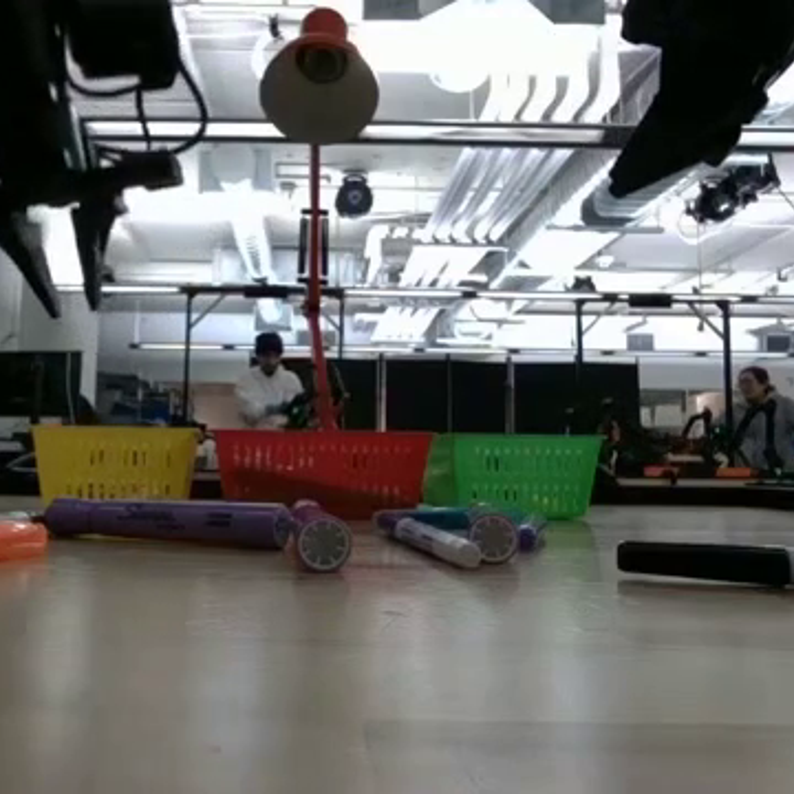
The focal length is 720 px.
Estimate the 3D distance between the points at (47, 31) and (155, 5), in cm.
7.3
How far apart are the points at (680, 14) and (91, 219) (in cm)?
37.3
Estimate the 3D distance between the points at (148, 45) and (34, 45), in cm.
7.4
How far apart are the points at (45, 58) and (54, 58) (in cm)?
0.8
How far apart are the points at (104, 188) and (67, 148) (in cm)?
3.3
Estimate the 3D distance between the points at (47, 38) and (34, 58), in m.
0.019
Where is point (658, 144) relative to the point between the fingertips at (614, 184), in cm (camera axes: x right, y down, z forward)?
1.4, -1.5, -3.4
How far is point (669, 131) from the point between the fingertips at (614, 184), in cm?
4.8
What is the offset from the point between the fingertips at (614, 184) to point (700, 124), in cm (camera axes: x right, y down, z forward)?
3.2, -2.2, -4.9
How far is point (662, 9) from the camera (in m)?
0.461
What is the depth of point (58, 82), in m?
0.471
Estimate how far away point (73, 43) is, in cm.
47.7
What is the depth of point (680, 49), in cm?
49.6
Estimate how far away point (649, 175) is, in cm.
49.8
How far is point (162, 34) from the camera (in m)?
0.487
